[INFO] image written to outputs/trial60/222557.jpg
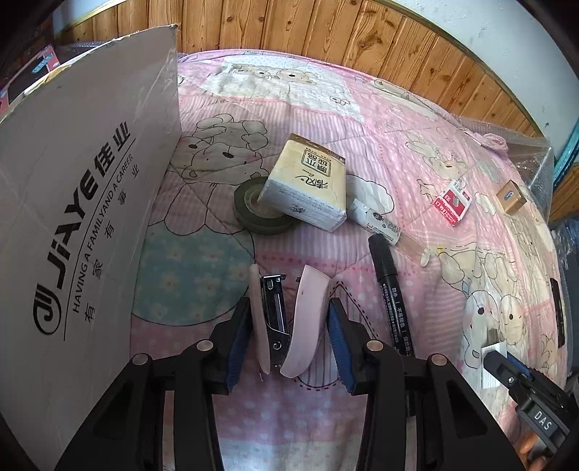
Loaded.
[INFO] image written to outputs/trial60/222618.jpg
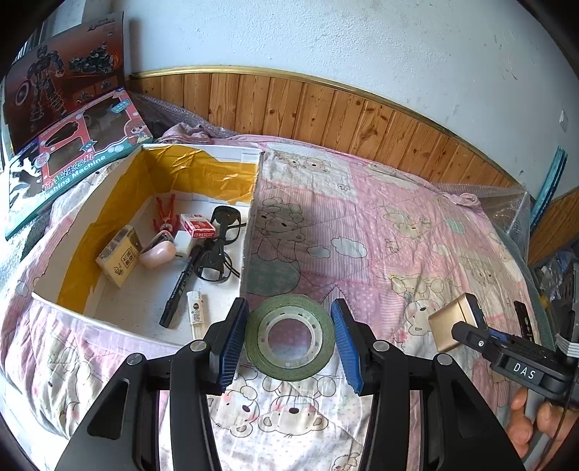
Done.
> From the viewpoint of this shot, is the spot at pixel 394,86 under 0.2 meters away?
No
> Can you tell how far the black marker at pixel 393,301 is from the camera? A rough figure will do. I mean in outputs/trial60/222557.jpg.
0.14 meters
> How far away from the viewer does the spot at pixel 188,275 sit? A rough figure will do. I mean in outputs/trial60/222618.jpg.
0.28 meters
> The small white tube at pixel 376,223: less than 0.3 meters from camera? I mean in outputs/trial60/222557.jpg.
Yes
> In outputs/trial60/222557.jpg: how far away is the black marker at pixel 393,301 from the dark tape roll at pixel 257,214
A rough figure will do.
0.11 meters
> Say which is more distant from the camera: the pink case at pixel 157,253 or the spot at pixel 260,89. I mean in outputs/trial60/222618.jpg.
The spot at pixel 260,89
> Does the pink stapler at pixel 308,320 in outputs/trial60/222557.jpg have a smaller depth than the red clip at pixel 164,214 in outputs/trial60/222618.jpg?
Yes
